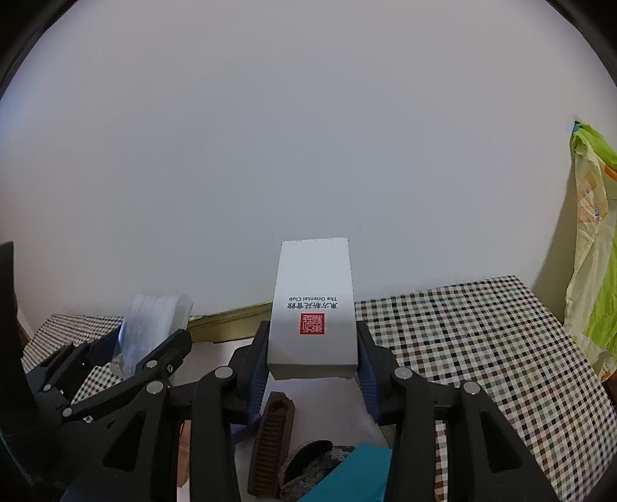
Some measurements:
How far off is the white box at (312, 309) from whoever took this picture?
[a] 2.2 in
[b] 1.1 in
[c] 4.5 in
[c] 4.5 in
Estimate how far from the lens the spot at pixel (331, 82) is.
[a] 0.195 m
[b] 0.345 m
[a] 0.195 m
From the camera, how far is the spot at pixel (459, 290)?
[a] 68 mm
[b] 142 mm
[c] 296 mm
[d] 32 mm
[c] 296 mm
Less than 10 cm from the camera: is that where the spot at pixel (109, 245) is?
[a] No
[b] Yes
[a] No
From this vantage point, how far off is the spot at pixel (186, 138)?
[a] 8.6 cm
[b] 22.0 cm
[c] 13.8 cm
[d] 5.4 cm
[b] 22.0 cm
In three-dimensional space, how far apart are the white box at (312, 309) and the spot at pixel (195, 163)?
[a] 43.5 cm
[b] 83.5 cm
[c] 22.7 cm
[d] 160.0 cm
[c] 22.7 cm
